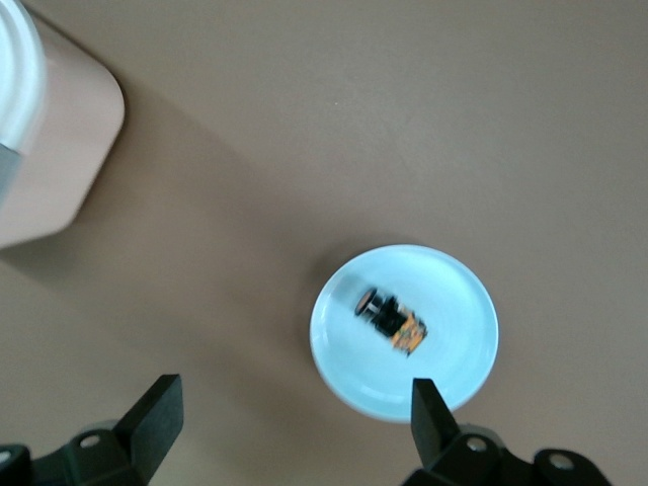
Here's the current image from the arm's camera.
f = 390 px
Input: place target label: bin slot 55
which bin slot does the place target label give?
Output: The label gives bin slot 55.
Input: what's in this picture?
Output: A small black and orange part sits in a light blue round dish on a plain brownish surface, with black gripper fingers at the bottom edge and a pale rounded object at the top left.
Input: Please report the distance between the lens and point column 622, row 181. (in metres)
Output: 0.360 meters.
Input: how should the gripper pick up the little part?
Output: Gently, with a light grip.
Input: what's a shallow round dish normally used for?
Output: Holding small items or food.
